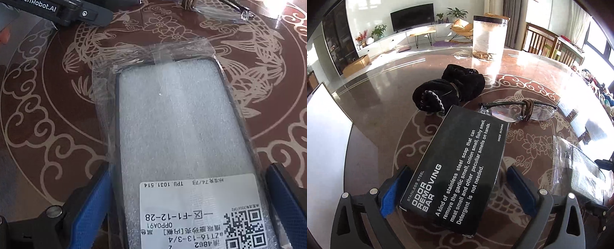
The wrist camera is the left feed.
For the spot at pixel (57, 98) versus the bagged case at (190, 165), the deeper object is the spot at pixel (57, 98).
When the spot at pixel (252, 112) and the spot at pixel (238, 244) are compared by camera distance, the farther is the spot at pixel (252, 112).
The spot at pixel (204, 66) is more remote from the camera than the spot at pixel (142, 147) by 27 mm.
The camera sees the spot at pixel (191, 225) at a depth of 87 mm.
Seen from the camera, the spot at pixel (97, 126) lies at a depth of 138 mm.
